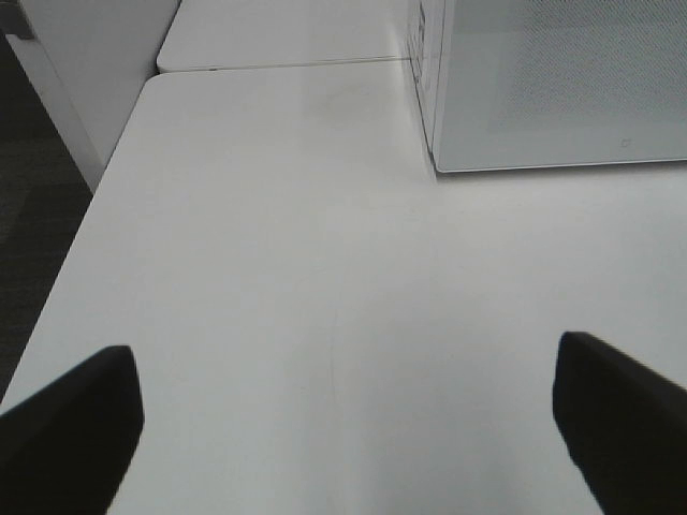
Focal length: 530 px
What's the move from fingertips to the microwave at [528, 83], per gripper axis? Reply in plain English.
Should be 171 mm to the right, 30 mm up and 384 mm forward.
